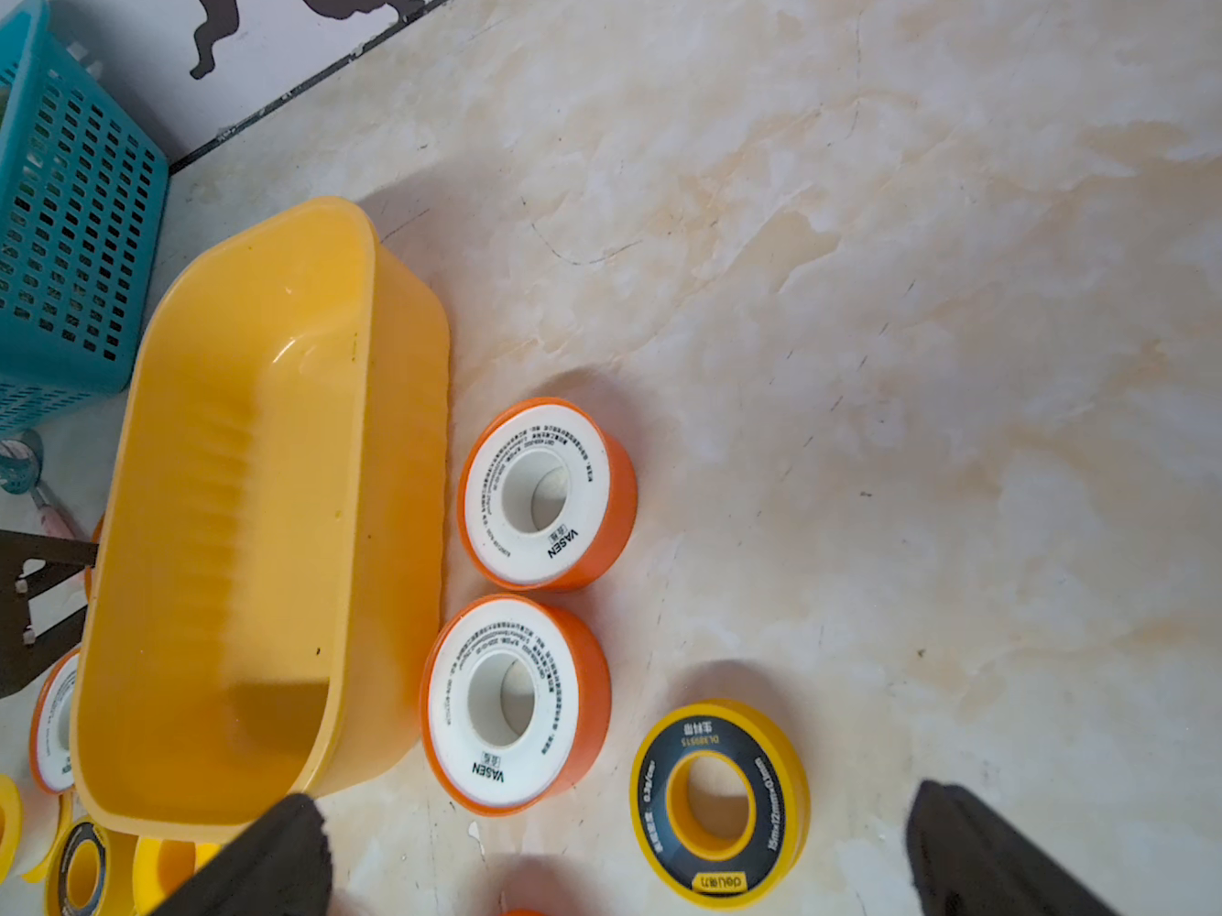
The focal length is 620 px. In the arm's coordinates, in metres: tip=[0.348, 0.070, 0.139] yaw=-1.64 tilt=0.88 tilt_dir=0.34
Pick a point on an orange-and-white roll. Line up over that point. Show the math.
Orange-and-white roll: pixel (548, 544)
Spot straight below the gripper: (785, 762)
Gap right in the picture ≈ -0.082 m
Gap up in the picture ≈ 0.069 m
Picture right, in the arm's axes = (cos(yaw), sin(yaw)) = (cos(-1.64), sin(-1.64)) = (-0.069, -0.998)
Picture up, in the arm's axes = (-sin(yaw), cos(yaw)) = (0.998, -0.069)
Move = gap right × picture right + gap up × picture up = -0.082 × (-0.069, -0.998) + 0.069 × (0.998, -0.069) = (0.075, 0.077) m
Target = tip + move = (0.348, 0.070) + (0.075, 0.077) = (0.423, 0.147) m
Length of the move = √(0.075² + 0.077²) = 0.107 m
Lined up before moving (within 0.02 m)? 0.107 ≥ 0.02, so no
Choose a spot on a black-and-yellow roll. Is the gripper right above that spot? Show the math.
Black-and-yellow roll: pixel (719, 872)
Spot straight below the gripper: (785, 762)
Gap right in the picture ≈ -0.023 m
Gap up in the picture ≈ -0.031 m
Picture right, in the arm's axes = (cos(yaw), sin(yaw)) = (cos(-1.64), sin(-1.64)) = (-0.069, -0.998)
Picture up, in the arm's axes = (-sin(yaw), cos(yaw)) = (0.998, -0.069)
Move = gap right × picture right + gap up × picture up = -0.023 × (-0.069, -0.998) + (-0.031) × (0.998, -0.069) = (-0.029, 0.025) m
Target = tip + move = (0.348, 0.070) + (-0.029, 0.025) = (0.319, 0.095) m
Length of the move = √((-0.029)² + 0.025²) = 0.038 m
Lined up (within 0.02 m)? 0.038 ≥ 0.02, so no
